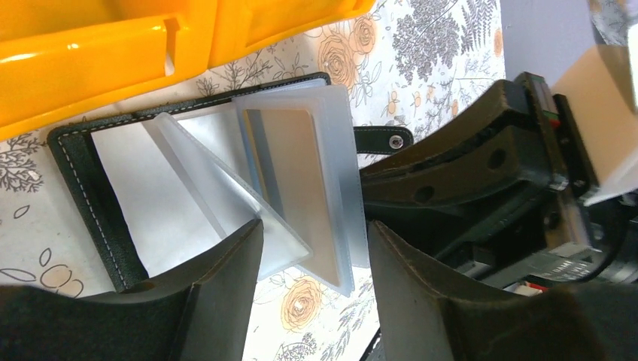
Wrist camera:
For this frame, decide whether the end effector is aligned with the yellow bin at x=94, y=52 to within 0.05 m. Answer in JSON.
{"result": false}
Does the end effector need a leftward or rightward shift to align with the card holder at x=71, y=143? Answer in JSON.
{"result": "left"}
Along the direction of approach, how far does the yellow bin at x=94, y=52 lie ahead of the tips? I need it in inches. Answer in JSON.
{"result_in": 0.3}
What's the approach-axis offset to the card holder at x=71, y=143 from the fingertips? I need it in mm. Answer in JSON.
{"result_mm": 8}
